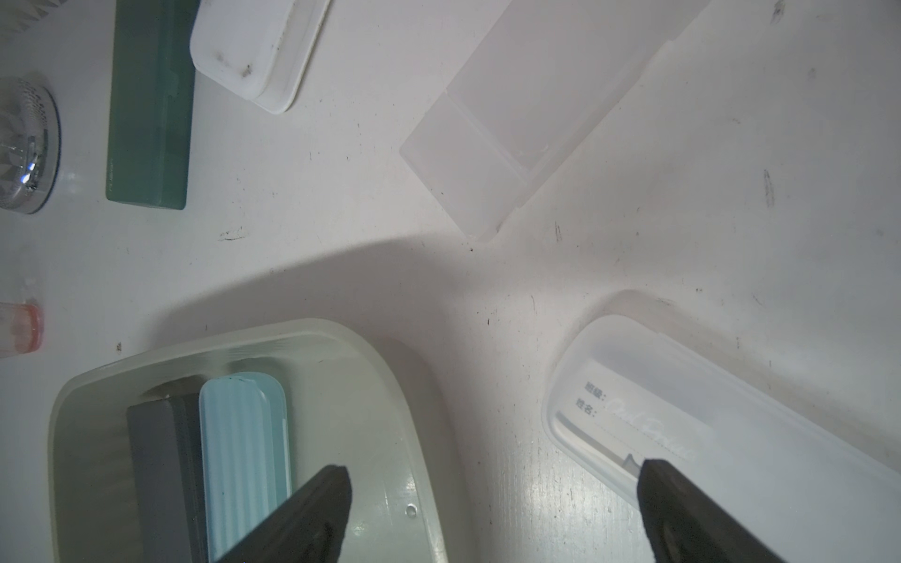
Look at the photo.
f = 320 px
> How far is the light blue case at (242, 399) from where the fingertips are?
It measures 0.223 m.
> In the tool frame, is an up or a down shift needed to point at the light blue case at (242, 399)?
You'd move down.
